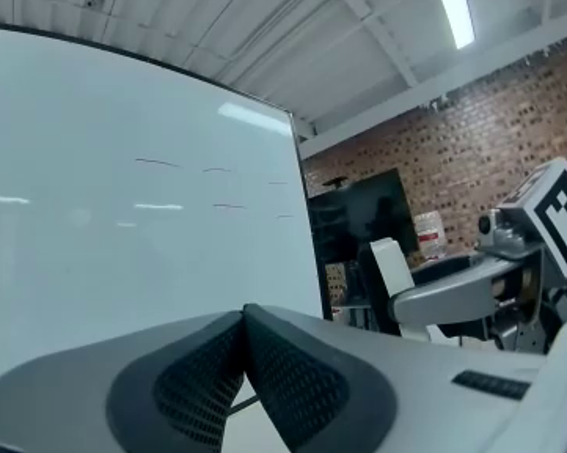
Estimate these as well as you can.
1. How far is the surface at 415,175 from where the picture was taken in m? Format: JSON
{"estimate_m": 2.40}
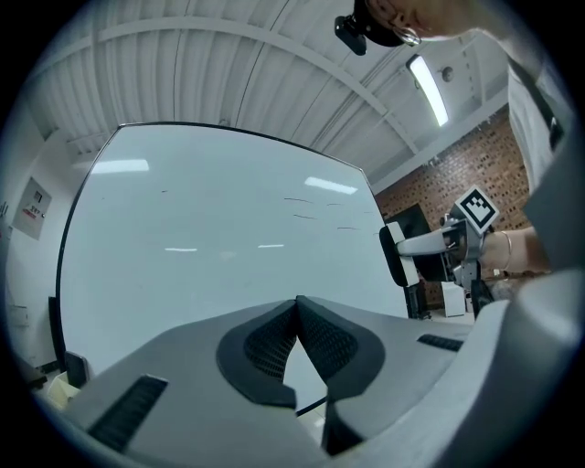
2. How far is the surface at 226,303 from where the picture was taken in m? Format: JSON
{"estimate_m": 0.24}
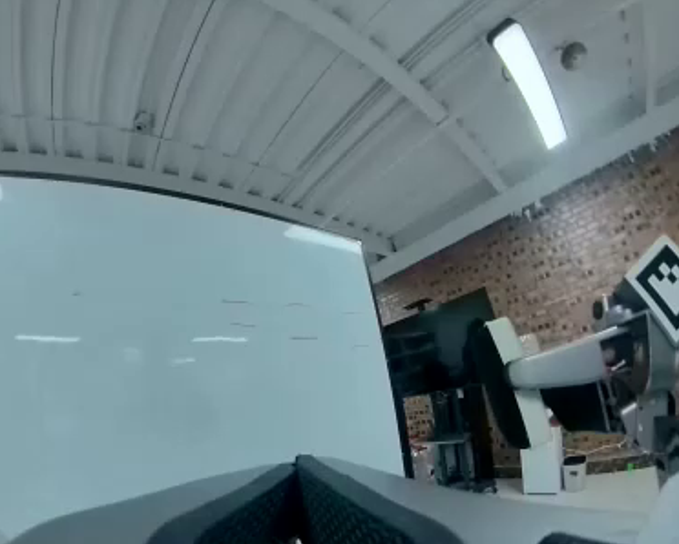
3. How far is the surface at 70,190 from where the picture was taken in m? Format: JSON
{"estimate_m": 0.46}
